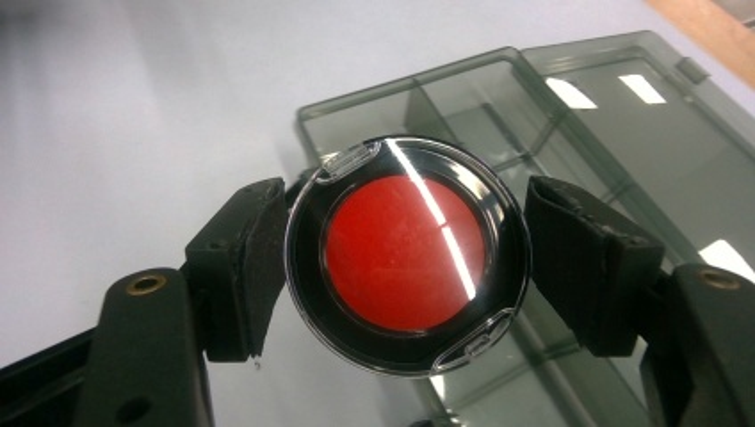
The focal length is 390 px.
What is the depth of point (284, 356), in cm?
17.1
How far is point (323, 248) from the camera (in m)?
0.085
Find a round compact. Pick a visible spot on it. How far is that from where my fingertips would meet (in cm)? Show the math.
Where the fingertips would meet: pixel (407, 235), depth ≈ 11.2 cm
Round compact: pixel (405, 255), depth ≈ 8.4 cm
Forward = object depth − fingertip depth = 8.4 − 11.2 = -2.8 cm
Right of the fingertips ≈ -0.3 cm
Down from the fingertips ≈ 0.3 cm
Straight-line distance = √(forward² + right² + down²) = √((-2.8)² + (-0.3)² + 0.3²) = 2.8 cm
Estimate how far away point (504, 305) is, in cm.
8.3
